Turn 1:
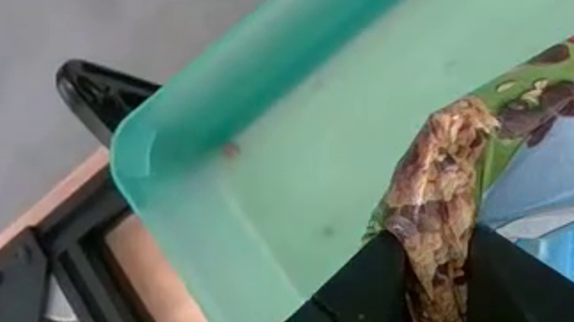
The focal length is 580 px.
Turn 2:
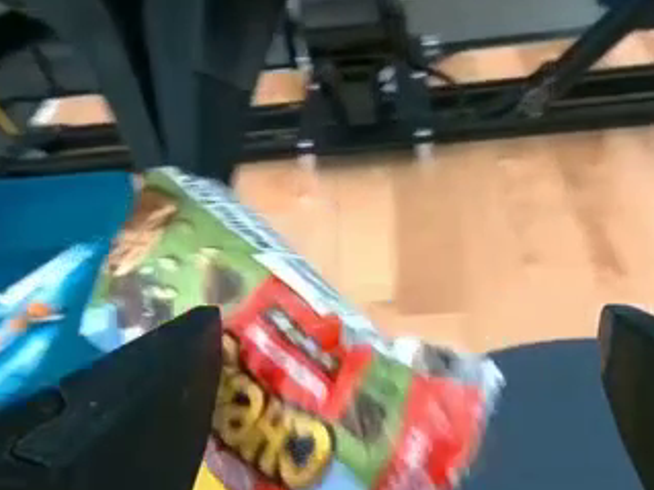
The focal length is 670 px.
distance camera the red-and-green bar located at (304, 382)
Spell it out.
Eleven centimetres
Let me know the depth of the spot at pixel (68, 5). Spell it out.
Sixteen centimetres
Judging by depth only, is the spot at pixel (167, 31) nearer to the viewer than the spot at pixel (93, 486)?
No
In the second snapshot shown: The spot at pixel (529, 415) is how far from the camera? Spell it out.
Thirty-nine centimetres
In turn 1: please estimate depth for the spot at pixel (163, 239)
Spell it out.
Twenty-two centimetres
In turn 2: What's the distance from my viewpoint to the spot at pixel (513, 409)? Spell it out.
Thirty-nine centimetres
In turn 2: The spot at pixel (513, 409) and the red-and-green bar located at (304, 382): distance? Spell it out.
Thirty-two centimetres
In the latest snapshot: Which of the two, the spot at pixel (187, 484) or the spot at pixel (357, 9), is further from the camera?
The spot at pixel (357, 9)
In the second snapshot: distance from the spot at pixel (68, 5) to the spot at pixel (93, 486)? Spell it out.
Thirteen centimetres
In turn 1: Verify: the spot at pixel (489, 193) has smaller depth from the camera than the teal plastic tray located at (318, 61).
Yes
